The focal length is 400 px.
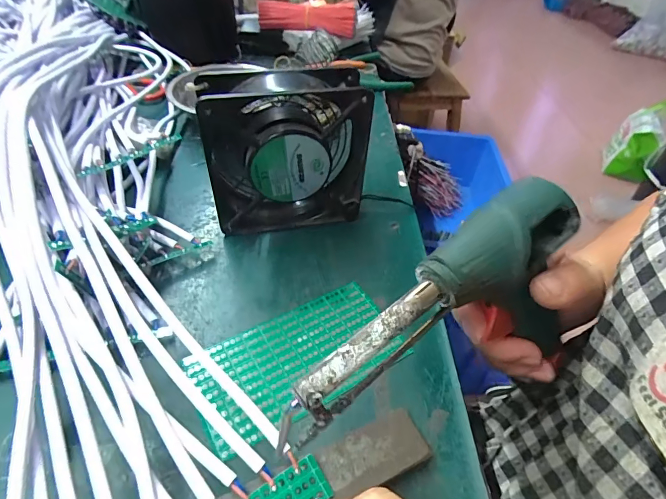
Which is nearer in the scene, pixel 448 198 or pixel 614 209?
pixel 448 198

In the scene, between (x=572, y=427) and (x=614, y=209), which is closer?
(x=572, y=427)

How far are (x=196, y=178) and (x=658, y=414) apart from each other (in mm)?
372

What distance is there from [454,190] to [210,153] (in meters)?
1.025

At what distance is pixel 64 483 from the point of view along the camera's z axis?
7.05 inches

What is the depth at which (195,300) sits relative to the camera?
28.2 centimetres

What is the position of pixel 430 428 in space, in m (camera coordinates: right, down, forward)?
(0.056, 0.103, 0.228)

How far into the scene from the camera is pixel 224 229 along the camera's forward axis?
325 millimetres

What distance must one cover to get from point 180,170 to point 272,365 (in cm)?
24.2

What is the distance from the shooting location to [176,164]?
0.404 metres

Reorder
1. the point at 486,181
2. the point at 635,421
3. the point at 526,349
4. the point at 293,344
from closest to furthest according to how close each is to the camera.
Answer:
1. the point at 635,421
2. the point at 526,349
3. the point at 293,344
4. the point at 486,181

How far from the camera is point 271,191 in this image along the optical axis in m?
0.307

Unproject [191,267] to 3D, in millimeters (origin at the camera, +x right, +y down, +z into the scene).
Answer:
(-111, 14, 311)

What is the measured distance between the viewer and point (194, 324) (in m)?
0.267

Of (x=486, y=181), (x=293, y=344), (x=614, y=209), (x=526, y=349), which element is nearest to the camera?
(x=526, y=349)

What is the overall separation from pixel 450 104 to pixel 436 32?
0.909ft

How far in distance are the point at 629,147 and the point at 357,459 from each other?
2.481 metres

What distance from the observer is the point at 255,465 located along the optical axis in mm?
186

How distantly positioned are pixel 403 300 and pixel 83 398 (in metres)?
0.166

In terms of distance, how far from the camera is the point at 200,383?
209 mm

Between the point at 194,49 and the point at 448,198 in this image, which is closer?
the point at 194,49

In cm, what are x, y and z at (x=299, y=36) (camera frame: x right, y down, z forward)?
(-5.1, -32.1, 59.9)

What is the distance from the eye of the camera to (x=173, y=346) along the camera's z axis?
21.7 centimetres
